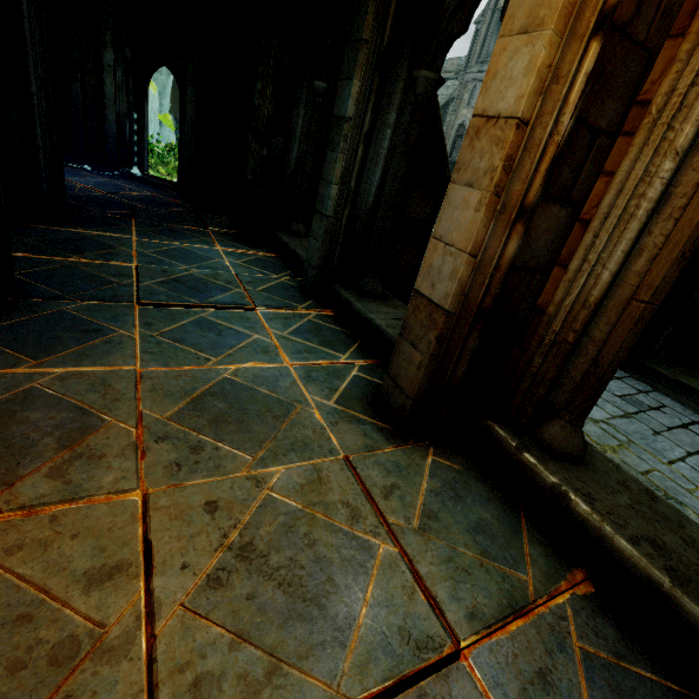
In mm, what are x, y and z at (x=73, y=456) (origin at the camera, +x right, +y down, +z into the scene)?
(-1356, 528, 1858)

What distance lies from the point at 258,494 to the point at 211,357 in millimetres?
1408

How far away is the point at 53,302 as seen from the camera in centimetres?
311

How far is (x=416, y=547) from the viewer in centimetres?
186

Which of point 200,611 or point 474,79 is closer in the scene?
point 200,611

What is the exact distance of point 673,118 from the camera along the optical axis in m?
1.74

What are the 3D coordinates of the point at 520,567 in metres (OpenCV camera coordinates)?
(0.87, 1.11, 1.90)

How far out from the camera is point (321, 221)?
14.2 ft

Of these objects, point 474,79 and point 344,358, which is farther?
point 474,79

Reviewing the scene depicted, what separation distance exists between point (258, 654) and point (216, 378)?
1771 mm

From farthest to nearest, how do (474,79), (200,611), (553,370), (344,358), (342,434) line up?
(474,79) → (344,358) → (342,434) → (553,370) → (200,611)

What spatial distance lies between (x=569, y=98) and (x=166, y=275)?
3912 mm

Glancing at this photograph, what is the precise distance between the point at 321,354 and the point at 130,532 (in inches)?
82.4

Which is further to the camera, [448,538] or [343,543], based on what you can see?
[448,538]

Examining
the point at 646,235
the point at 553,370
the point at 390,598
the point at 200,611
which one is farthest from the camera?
the point at 553,370

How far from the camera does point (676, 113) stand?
5.69 ft

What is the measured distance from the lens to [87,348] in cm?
267

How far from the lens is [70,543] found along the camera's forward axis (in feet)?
4.97

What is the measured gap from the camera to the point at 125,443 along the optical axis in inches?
78.9

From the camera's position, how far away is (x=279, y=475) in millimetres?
2057

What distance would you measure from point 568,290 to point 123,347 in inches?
118

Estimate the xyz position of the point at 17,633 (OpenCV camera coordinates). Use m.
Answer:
(-1.09, 0.93, 1.23)

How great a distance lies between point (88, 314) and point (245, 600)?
267 centimetres
